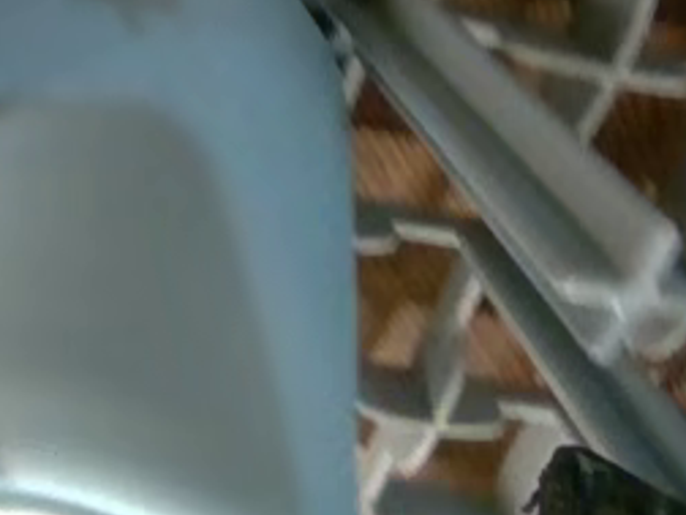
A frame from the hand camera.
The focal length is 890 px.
The depth of the blue cup at 63,295 is 7.1 cm.
The spot at pixel 213,4 and the blue cup at 63,295 sit about 4.9 cm from each other.
The depth of the spot at pixel 611,23 is 14.8 cm.
